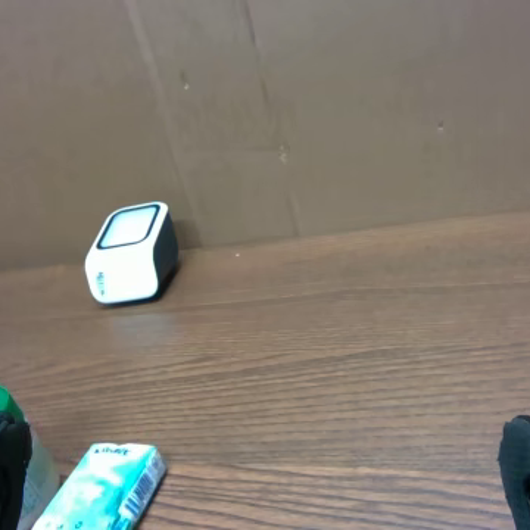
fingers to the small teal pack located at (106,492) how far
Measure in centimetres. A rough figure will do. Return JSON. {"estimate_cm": 25}
